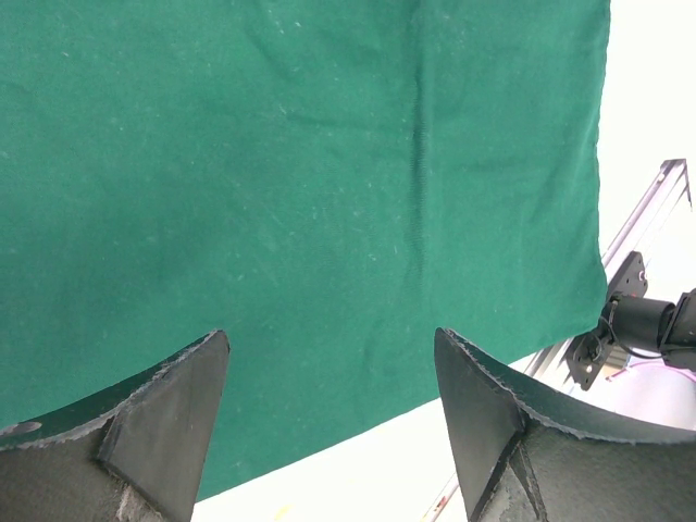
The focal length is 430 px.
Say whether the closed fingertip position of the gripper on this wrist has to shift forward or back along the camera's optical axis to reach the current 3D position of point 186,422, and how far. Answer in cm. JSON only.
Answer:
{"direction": "back", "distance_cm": 4.0}

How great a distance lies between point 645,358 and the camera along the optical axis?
49.2 cm

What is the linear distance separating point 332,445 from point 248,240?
6.35 inches

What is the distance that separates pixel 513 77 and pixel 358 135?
0.19 metres

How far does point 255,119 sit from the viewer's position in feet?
0.80

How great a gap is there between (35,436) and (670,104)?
0.76 m

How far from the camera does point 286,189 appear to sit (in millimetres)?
261

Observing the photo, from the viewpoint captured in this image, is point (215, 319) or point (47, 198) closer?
point (47, 198)

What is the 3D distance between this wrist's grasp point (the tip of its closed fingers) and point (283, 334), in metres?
0.13

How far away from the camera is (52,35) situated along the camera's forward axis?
18.6 cm

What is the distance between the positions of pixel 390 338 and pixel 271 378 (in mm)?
100

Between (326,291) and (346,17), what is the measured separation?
0.18m

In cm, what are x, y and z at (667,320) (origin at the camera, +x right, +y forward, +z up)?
(35.3, 47.3, -6.3)

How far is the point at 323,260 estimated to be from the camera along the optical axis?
283 millimetres

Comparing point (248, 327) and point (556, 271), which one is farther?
point (556, 271)

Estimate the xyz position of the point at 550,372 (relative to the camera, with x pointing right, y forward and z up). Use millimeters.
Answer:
(224, 482, -123)

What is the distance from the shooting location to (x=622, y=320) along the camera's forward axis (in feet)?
1.66

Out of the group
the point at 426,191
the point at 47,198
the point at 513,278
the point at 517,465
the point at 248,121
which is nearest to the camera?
the point at 517,465

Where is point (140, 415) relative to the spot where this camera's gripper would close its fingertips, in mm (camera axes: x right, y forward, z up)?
(-35, -64, -6)

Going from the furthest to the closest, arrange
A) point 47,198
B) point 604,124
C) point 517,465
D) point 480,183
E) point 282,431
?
point 604,124, point 480,183, point 282,431, point 47,198, point 517,465

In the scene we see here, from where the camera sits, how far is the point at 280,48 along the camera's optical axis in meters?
0.25

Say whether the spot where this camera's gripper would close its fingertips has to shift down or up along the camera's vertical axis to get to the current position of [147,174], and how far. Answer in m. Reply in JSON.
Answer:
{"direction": "up", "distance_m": 0.070}

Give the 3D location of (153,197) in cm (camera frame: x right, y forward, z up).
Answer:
(-10.4, 21.8, 3.5)

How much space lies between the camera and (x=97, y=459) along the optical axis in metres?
0.07

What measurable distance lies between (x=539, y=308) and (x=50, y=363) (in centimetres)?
41.9

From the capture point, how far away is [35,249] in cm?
19.1

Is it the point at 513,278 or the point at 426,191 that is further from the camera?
the point at 513,278
